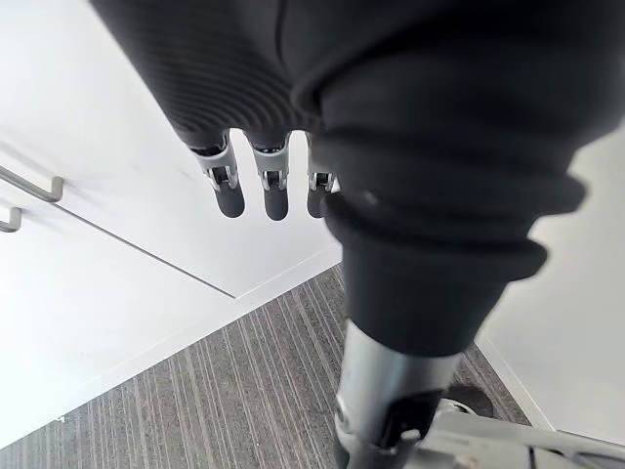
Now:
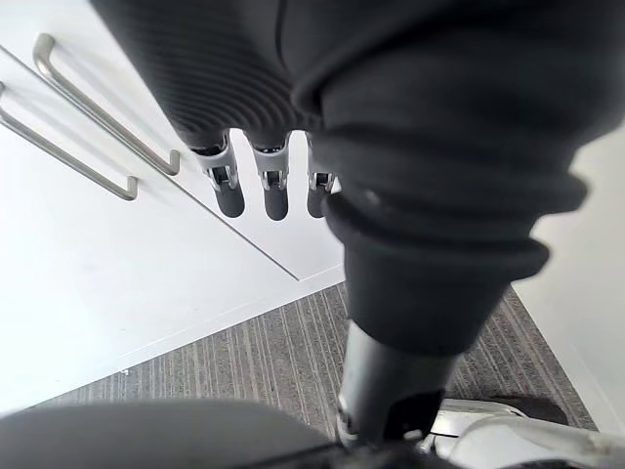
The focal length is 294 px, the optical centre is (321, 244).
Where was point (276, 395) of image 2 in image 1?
[223, 420]
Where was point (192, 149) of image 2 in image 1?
on the gripper
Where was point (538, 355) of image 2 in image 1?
hidden
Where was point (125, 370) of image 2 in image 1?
[61, 418]
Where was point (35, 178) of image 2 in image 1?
out of view
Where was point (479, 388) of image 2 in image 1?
hidden
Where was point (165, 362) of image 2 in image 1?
[104, 402]
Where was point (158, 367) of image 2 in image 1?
[97, 410]
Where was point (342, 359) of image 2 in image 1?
[289, 370]
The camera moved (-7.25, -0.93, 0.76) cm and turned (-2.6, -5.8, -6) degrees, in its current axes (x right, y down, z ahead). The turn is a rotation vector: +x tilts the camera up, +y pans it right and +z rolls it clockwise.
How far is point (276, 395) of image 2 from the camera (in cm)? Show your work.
In image 1: (223, 420)
Lens distortion: small
Without the rotation = (223, 420) rotated by (2.6, 5.8, 6) degrees = (241, 388)
Parallax in x = 241 - 276 = -35 px
Pixels from centre = 241 - 321 = -80 px
Depth = (focal length × move right - pixels from centre × move ahead) / parallax = (294 × (-7.25) - (-80) × 0.76) / (-35) = (-2131.5 - (-60.8)) / (-35) = -2070.7 / (-35) = 59.2 cm
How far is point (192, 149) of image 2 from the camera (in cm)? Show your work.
In image 1: it moves with the camera, so can't triangulate
Depth ≈ 11.1 cm
